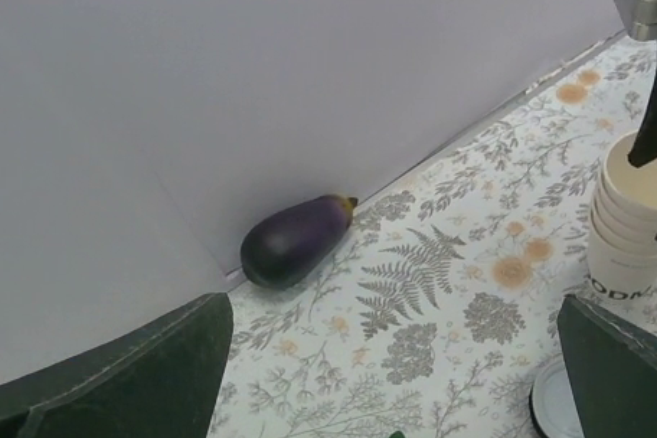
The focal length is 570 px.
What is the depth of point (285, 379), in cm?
57.4
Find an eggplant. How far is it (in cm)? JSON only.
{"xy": [294, 238], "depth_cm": 59.5}
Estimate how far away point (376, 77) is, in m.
0.60
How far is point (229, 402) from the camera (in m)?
0.57
